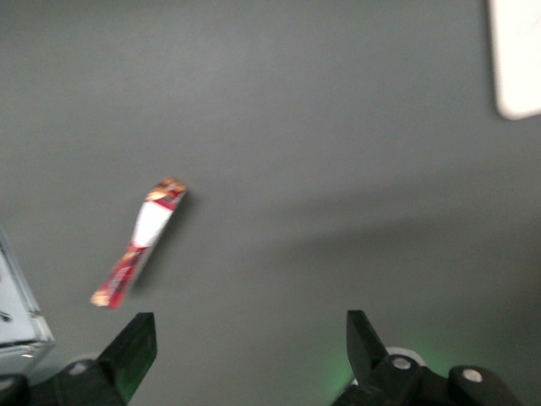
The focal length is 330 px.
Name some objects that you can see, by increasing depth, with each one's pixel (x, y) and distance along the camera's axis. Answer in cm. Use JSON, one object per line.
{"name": "red snack stick packet", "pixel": [158, 205], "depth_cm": 51.0}
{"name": "clear plastic container", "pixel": [26, 337], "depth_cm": 67.5}

